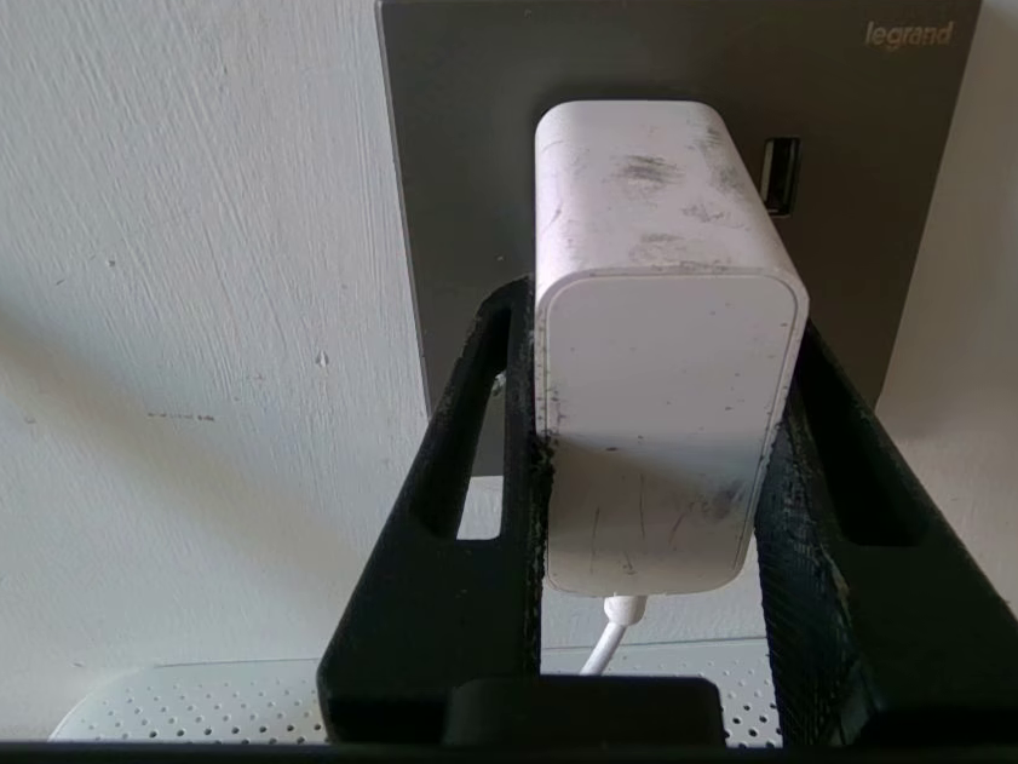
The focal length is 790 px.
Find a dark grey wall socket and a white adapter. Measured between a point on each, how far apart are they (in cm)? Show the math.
Dark grey wall socket: pixel (826, 65), depth ≈ 11.9 cm
White adapter: pixel (669, 326), depth ≈ 9.1 cm
Difference in the image plane ≈ 4.8 cm
Depth difference = 11.9 - 9.1 = 2.8 cm
Distance = sqrt(difference in the image plane^2 + depth difference^2) = sqrt(4.8^2 + 2.8^2) = 5.6 cm
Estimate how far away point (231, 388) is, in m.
0.15
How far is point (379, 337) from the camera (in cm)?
15.0
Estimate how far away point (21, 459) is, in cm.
16.4
